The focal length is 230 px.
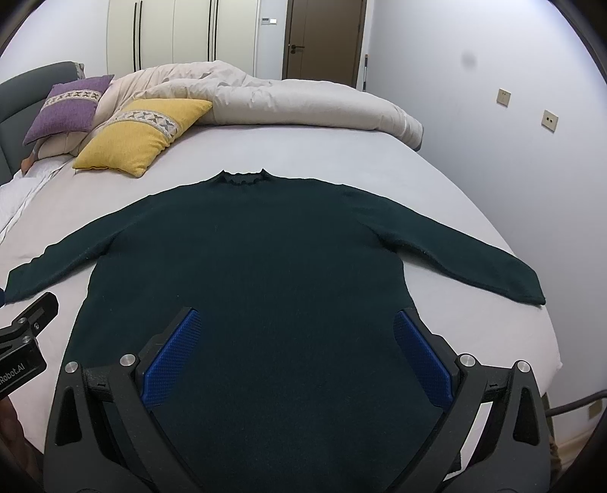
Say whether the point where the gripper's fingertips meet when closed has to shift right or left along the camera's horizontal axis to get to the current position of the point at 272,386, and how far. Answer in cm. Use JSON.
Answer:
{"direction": "left", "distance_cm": 2.5}

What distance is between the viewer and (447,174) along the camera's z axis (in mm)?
1172

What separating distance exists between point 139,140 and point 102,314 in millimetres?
493

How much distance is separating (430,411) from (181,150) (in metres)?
0.755

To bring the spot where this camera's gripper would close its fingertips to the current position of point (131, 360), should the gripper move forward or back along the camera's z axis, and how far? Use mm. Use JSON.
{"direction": "back", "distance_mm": 65}

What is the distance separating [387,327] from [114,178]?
68.2 centimetres

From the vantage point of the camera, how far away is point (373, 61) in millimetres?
1766

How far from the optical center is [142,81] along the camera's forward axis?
0.732m

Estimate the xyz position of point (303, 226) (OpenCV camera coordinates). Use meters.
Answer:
(0.007, -0.026, 0.344)

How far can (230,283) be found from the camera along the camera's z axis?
0.871 ft

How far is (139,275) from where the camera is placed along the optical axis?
25.7 cm

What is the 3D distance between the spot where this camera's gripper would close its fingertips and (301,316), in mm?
116

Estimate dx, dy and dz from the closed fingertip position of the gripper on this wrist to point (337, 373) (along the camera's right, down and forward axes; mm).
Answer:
(34, 83, 64)

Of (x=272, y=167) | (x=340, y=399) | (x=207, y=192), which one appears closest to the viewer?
(x=340, y=399)

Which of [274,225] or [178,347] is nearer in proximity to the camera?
[178,347]

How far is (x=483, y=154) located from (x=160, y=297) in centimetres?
139.6

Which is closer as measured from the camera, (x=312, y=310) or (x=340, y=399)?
(x=340, y=399)

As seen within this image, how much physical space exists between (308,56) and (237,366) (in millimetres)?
2646

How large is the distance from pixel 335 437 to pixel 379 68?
2.531 m

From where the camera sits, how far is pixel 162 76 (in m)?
0.750

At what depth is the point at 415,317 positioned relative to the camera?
0.096 meters

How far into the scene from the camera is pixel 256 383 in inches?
7.23

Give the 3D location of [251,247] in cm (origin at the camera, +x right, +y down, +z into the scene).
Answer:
(-6.3, 0.3, 31.0)

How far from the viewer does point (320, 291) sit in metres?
0.264

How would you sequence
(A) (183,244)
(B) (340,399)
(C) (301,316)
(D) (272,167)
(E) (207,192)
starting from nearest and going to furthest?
(B) (340,399), (C) (301,316), (A) (183,244), (E) (207,192), (D) (272,167)

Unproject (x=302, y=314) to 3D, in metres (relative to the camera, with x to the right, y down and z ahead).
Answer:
(0.003, 0.074, 0.240)

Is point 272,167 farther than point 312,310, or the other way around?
point 272,167
